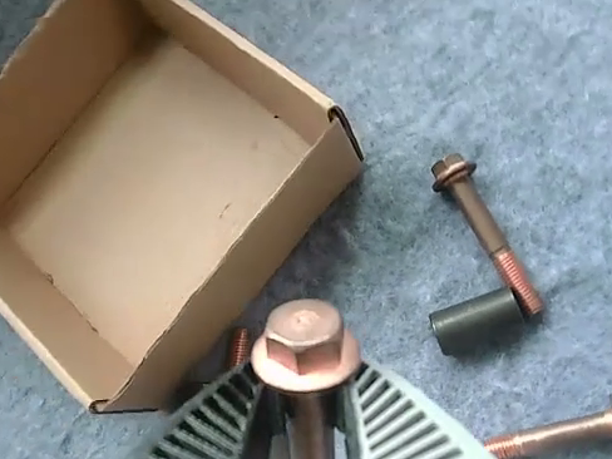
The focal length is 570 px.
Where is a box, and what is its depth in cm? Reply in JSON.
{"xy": [129, 181], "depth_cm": 29.4}
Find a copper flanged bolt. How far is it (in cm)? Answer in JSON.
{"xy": [305, 354], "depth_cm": 11.4}
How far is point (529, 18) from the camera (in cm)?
25.9
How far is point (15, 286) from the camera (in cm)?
25.7
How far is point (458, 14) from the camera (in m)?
0.27
